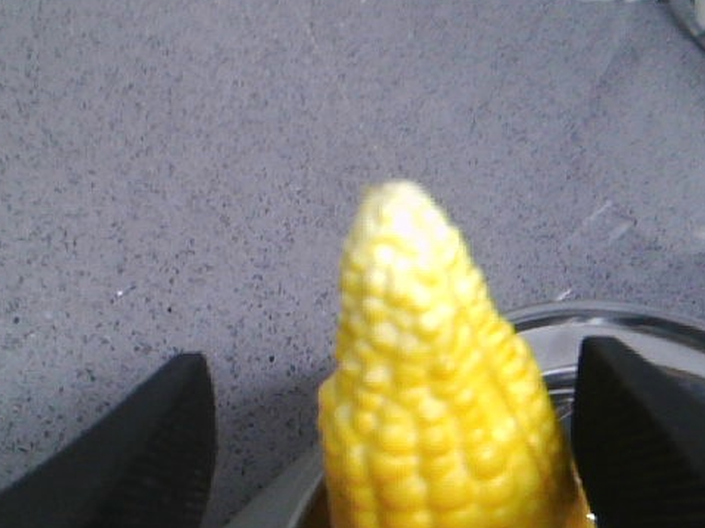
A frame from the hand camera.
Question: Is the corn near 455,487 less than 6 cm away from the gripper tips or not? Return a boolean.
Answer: true

